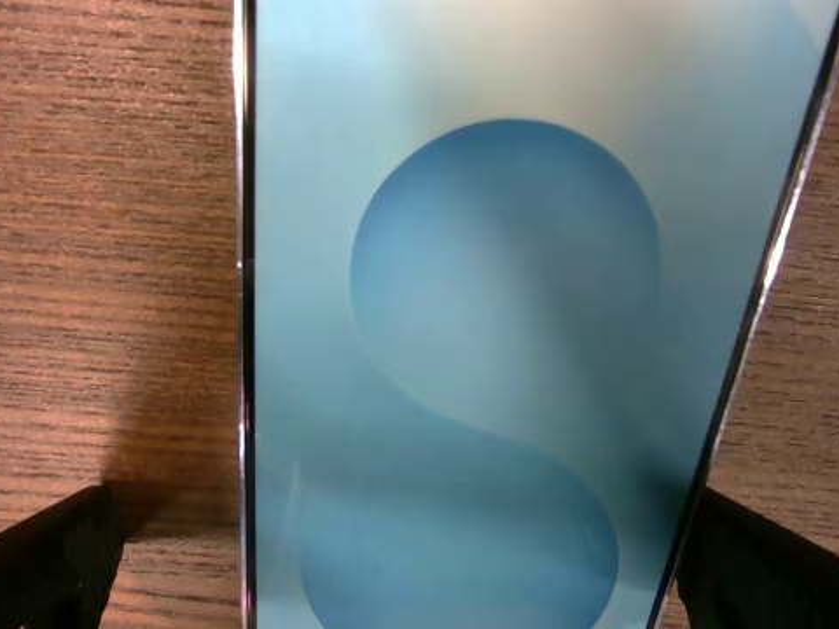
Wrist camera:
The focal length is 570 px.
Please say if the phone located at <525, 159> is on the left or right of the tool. Right.
